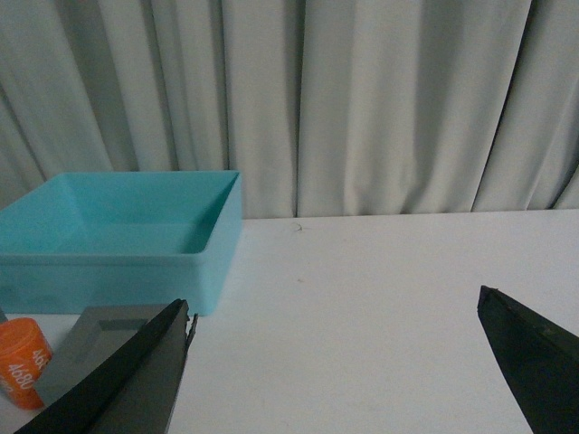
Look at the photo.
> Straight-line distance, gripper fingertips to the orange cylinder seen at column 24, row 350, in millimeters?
346
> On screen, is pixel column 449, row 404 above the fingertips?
no
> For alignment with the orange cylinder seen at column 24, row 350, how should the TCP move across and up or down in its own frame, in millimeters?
248 to the left, 193 down
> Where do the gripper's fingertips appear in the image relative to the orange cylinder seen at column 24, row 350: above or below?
above
